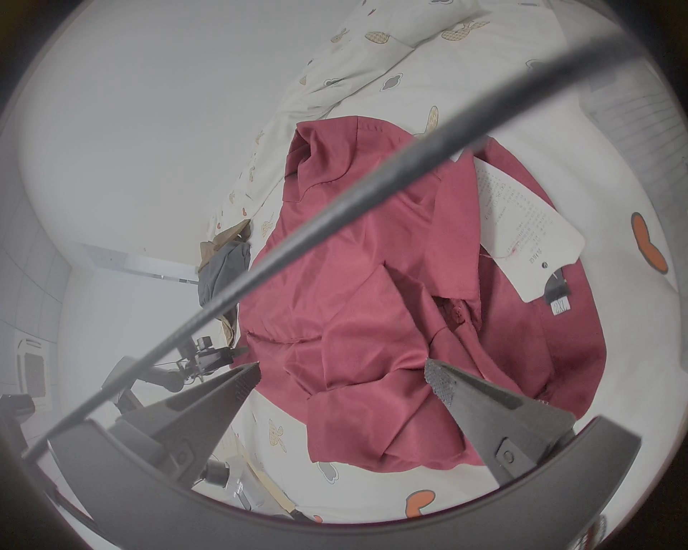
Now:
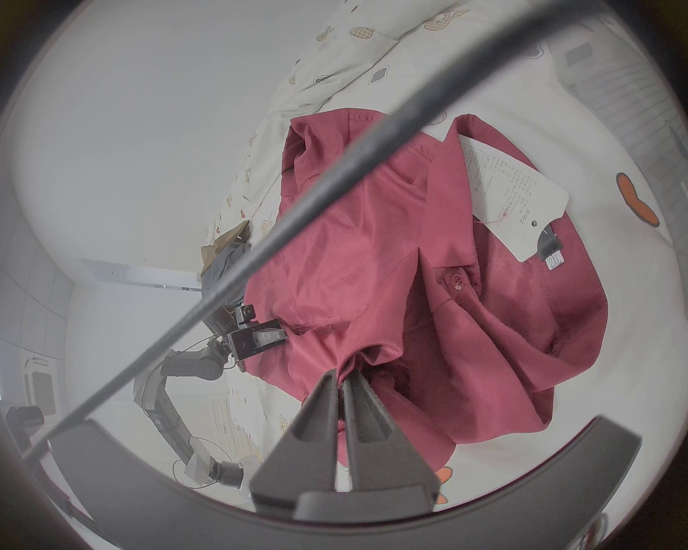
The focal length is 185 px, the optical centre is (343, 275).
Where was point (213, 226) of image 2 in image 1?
[214, 221]
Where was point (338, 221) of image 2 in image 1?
[339, 233]
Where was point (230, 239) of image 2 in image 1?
[230, 237]
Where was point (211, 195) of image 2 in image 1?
[214, 190]
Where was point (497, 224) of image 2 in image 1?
[505, 259]
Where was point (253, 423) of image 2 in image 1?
[241, 424]
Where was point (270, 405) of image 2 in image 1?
[259, 410]
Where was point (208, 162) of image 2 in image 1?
[214, 157]
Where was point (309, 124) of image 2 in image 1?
[315, 129]
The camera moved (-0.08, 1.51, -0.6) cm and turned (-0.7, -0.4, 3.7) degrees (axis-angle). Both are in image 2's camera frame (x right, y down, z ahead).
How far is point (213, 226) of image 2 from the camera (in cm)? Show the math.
Match in image 1: (214, 221)
Lens distortion: too large to triangulate
Estimated depth ≈ 111.1 cm
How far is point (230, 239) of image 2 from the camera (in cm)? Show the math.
Match in image 1: (230, 237)
Lens distortion: too large to triangulate
Estimated depth ≈ 63.4 cm
